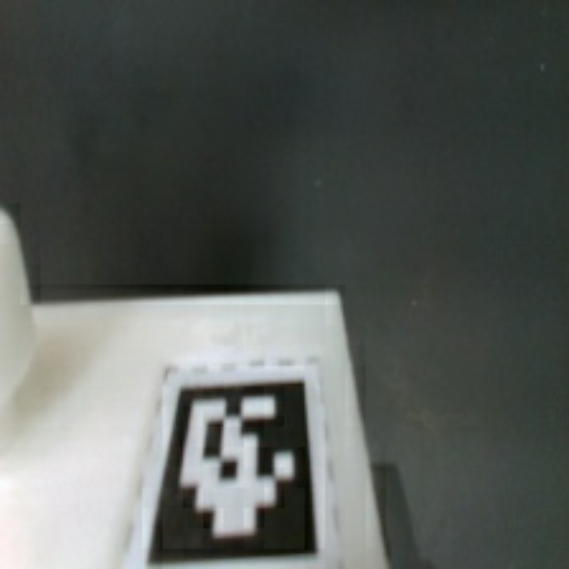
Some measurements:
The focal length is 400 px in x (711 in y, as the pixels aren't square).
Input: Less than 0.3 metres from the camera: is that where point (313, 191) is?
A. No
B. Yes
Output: B
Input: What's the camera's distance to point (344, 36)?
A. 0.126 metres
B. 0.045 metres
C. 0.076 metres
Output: A
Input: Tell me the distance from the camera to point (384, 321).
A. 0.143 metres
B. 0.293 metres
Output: A
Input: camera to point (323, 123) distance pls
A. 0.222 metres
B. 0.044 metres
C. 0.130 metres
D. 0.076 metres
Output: C
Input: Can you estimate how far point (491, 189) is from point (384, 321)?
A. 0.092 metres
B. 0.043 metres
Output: B
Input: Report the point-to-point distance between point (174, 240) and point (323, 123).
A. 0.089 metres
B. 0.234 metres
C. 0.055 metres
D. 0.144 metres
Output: C
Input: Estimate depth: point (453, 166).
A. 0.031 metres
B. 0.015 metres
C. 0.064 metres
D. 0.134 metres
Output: D
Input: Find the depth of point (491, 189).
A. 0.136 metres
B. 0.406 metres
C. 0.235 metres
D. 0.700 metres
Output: A
